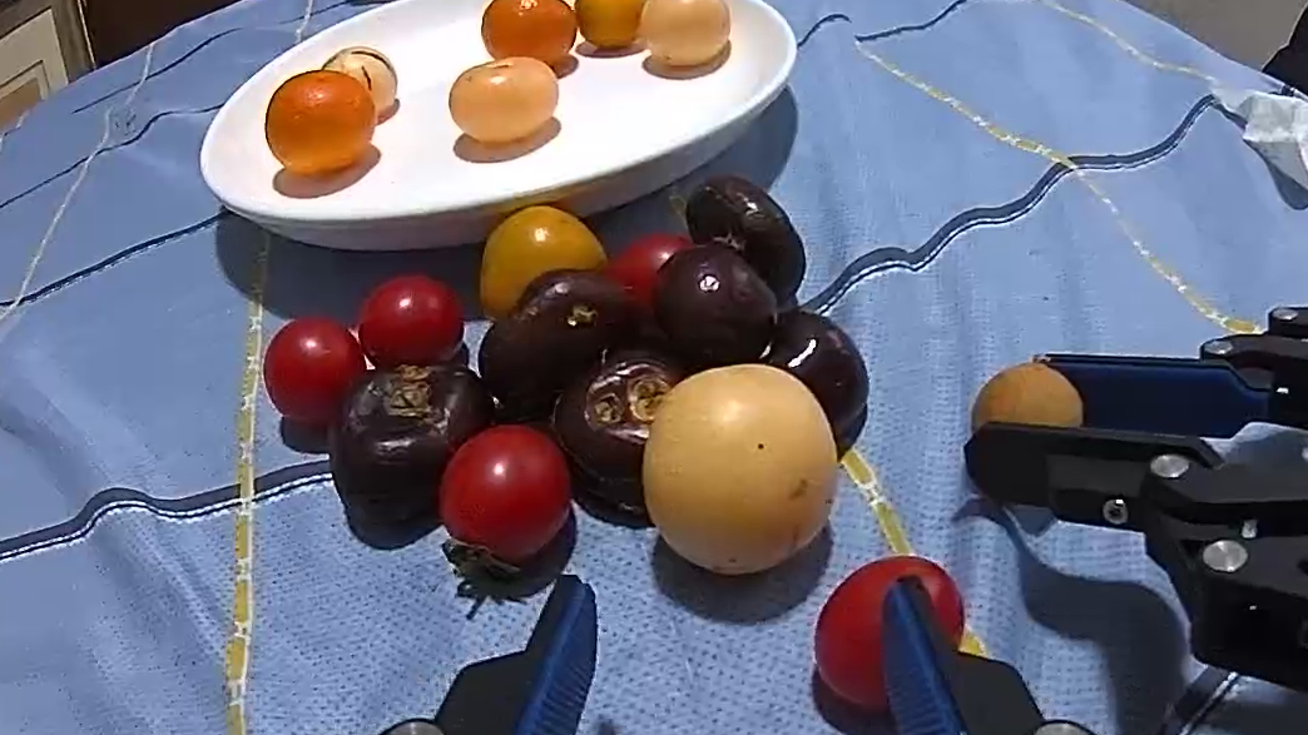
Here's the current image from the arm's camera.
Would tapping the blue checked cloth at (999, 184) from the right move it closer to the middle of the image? yes
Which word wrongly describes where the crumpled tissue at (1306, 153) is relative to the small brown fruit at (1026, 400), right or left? left
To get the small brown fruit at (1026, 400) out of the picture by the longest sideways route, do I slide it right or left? left
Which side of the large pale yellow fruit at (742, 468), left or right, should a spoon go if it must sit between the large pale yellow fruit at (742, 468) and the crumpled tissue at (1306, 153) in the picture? right
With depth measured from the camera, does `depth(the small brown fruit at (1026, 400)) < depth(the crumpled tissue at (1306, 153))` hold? yes
